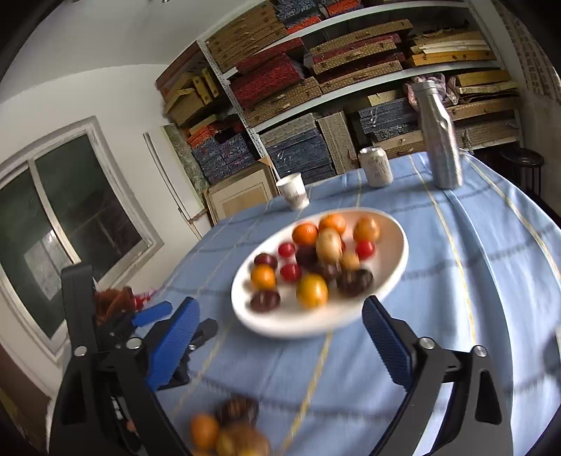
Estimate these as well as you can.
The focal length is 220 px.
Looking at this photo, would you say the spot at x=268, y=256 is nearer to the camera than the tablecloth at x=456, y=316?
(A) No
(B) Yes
A
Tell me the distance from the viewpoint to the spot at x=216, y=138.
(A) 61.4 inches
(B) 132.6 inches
A
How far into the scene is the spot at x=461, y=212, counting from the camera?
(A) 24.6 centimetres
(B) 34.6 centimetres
A
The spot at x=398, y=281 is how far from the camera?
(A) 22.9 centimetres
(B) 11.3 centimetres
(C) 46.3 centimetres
A
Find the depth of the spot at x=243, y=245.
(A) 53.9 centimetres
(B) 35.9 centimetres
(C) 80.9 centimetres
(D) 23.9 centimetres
A
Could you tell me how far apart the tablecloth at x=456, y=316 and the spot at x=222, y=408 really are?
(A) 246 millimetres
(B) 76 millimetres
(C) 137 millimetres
A
